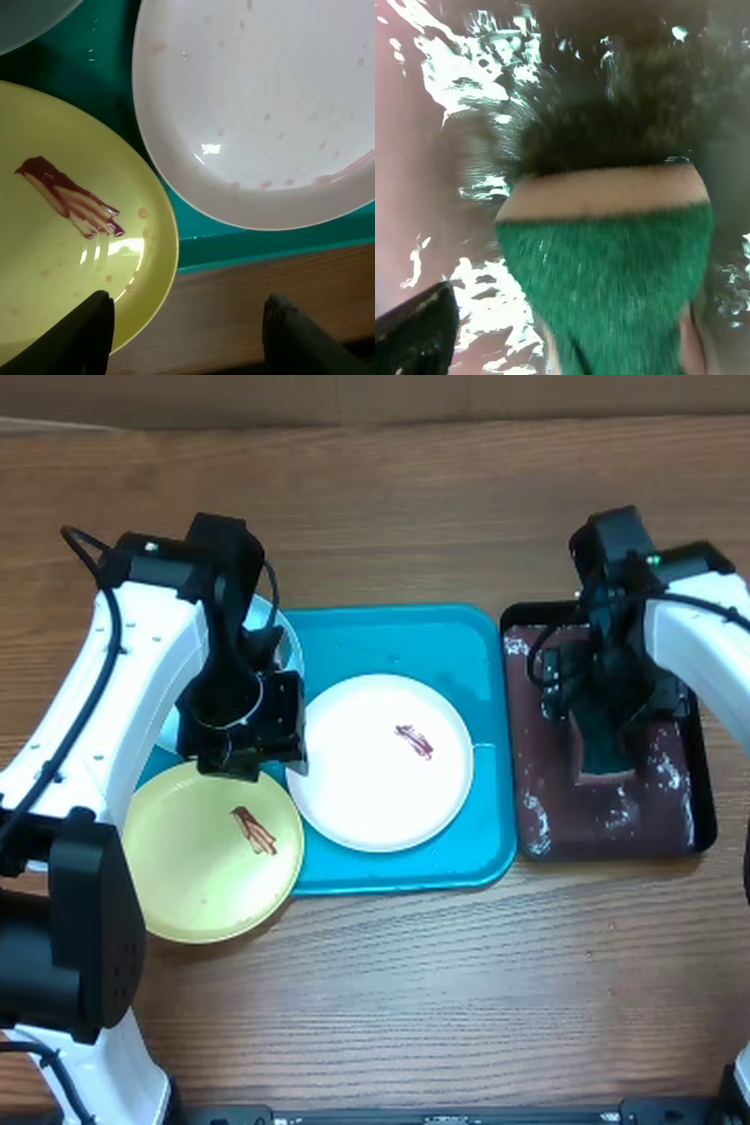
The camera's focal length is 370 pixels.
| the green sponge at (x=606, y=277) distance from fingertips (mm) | 12 |
